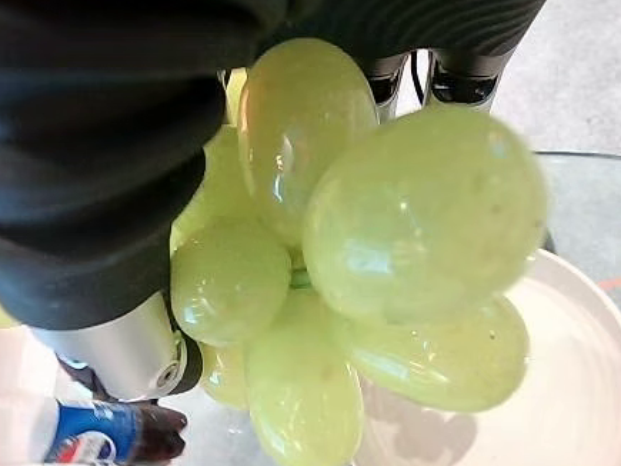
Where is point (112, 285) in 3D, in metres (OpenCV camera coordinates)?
(-0.030, 0.008, 0.068)

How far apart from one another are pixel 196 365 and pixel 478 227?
74 mm

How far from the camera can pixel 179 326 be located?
0.093m

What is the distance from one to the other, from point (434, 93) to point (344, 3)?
0.210 ft

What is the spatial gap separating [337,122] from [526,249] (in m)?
0.046

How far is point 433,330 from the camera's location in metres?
0.086

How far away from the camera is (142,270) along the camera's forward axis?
0.074 meters

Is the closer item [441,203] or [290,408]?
[441,203]

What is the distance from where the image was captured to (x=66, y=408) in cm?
39.3

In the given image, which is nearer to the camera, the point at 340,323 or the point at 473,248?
the point at 473,248

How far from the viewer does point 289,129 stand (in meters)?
0.096

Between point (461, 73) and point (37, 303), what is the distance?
110 millimetres

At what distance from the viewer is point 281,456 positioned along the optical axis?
9.7cm

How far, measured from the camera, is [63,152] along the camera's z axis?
0.047m

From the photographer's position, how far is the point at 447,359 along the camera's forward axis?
8.7cm

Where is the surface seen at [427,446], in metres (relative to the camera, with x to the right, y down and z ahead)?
(0.074, 0.134, 0.265)

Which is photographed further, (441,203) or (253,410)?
(253,410)

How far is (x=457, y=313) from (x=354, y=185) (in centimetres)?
2.9

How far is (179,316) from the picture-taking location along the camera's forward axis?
89mm

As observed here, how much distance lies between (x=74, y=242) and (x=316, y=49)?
0.063 metres

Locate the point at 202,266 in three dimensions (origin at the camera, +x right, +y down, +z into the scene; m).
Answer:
(-0.022, 0.007, 0.092)
